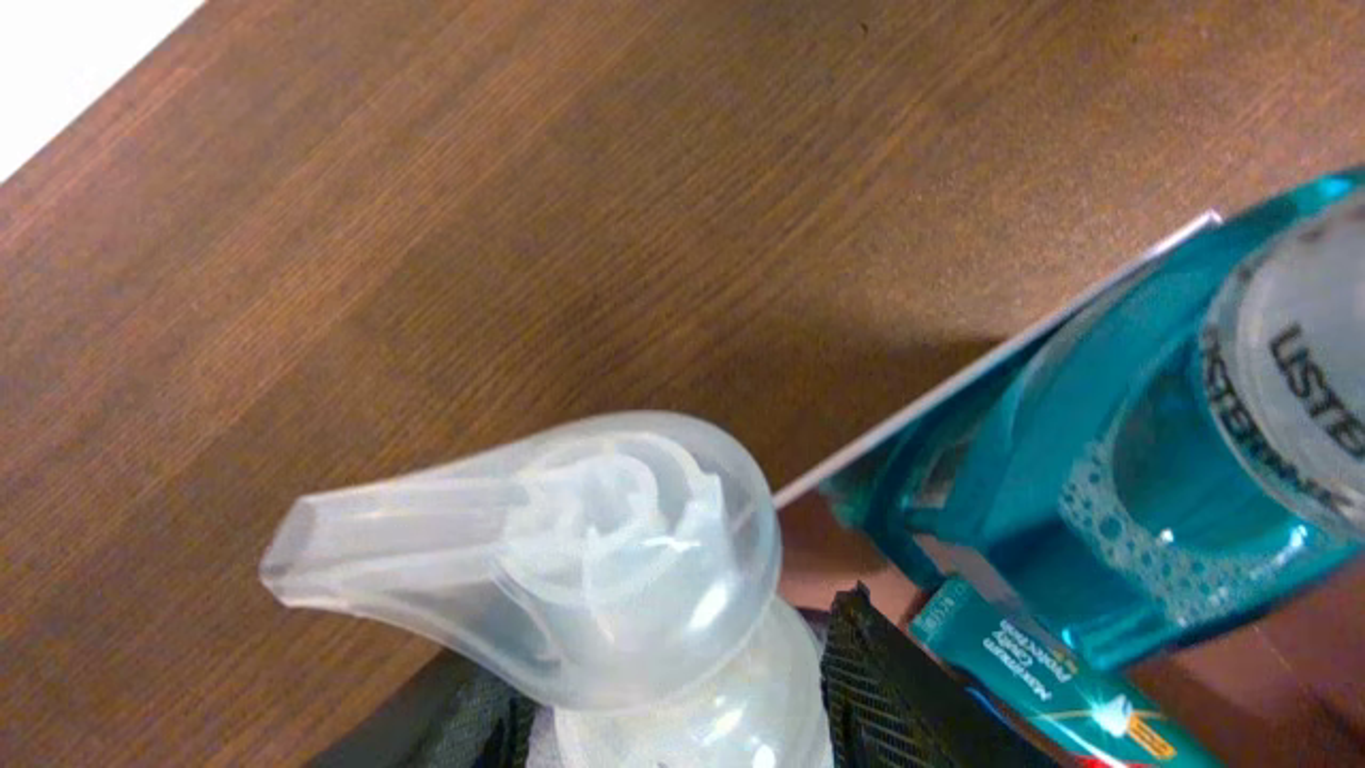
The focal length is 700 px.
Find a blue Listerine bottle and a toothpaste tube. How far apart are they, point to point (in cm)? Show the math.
Blue Listerine bottle: at (1144, 487), depth ≈ 7.5 cm
Toothpaste tube: at (1088, 711), depth ≈ 17.7 cm
Offset in the image plane ≈ 9.1 cm
Depth offset = 17.7 - 7.5 = 10.2 cm
Straight-line distance = √(offset in the image plane² + depth offset²) = √(9.1² + 10.2²) = 13.7 cm
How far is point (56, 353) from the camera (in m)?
0.26
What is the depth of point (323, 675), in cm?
22.0
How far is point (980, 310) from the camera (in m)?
0.21
